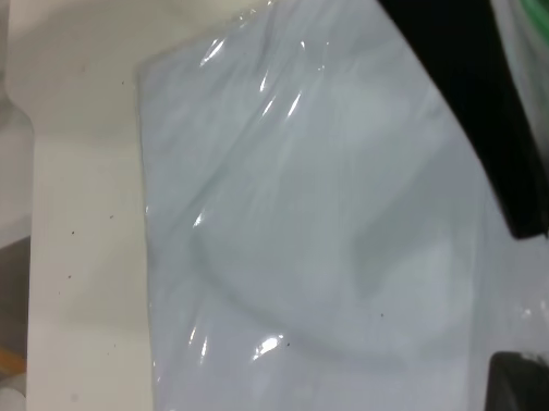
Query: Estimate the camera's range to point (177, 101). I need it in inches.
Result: 15 in
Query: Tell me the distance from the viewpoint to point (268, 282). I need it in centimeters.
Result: 28 cm
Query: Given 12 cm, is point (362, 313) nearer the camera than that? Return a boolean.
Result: false
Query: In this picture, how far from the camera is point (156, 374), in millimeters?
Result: 284 mm
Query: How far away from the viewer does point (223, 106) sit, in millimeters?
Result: 350 mm
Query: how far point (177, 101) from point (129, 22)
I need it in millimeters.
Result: 91 mm
